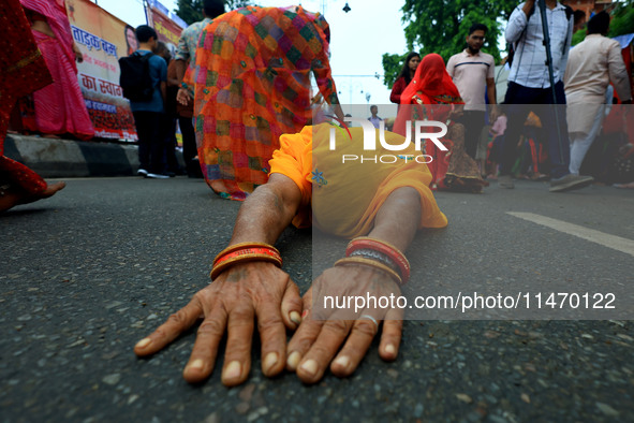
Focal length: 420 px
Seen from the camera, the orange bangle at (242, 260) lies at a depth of 0.417 metres.
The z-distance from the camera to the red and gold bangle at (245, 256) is 0.417 metres.
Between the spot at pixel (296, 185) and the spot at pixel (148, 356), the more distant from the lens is the spot at pixel (296, 185).
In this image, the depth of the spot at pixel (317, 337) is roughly 0.347 metres.
